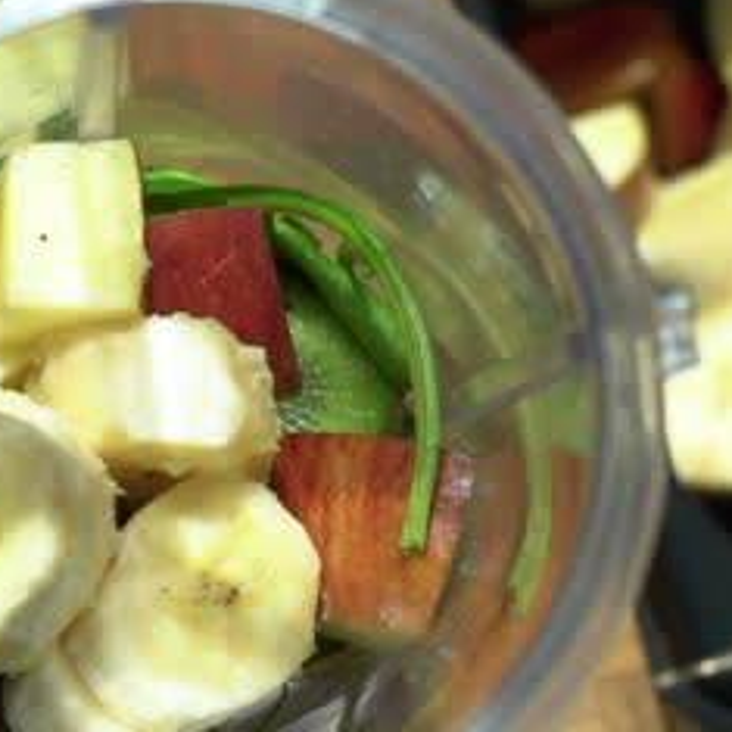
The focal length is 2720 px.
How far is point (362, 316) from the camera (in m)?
0.336
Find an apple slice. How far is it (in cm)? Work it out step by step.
Pixel: (630, 73)
Edges: (540, 23), (717, 119)
Apparent span = √((717 − 540)² + (119 − 23)²) = 201 px
True span ≈ 3.5 cm
Depth = focal length × true span ÷ apparent span = 2720 × 3.5 ÷ 201 = 47.4 cm
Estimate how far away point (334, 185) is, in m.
0.345
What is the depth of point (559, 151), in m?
0.308
